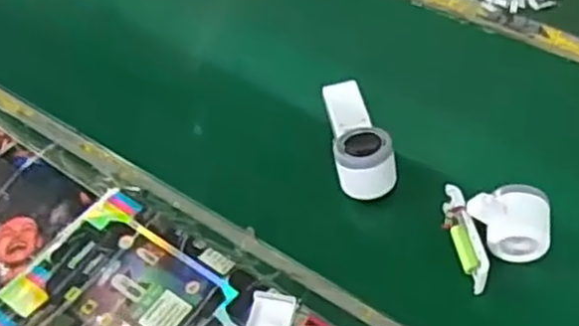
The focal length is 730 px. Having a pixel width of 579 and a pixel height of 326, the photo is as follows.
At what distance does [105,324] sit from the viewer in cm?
69.1

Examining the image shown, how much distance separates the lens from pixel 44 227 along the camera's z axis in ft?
2.533

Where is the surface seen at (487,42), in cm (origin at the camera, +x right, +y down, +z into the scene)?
(24.5, -15.0, 87.4)

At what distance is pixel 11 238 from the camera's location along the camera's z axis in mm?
774

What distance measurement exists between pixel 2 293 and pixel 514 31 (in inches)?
24.72

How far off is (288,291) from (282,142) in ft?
0.985

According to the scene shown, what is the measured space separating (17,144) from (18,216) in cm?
9.7

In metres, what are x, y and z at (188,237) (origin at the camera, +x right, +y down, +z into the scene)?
(-0.097, 0.073, 0.734)

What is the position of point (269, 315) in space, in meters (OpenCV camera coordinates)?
(-0.017, 0.135, 0.648)

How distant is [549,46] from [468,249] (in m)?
0.318

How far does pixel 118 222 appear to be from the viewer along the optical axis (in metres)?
0.761

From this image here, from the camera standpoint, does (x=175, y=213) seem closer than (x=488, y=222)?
No

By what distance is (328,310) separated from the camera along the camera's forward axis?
658mm

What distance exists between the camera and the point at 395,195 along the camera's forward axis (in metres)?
0.738

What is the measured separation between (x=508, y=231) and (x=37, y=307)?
44.4 cm

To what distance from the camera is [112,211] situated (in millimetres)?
771

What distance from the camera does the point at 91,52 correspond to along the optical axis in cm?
150.3

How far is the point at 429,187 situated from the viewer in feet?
2.389

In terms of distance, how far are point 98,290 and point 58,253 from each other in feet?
0.215
